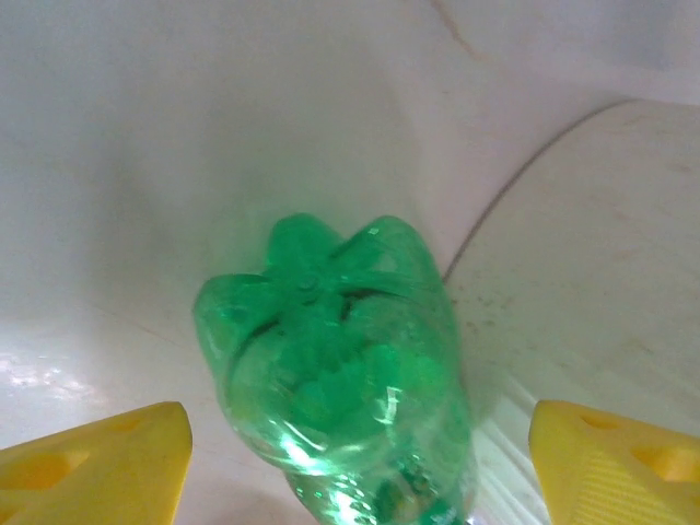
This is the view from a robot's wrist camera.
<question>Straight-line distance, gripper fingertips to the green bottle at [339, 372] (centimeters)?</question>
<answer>Close to 1.6 cm.</answer>
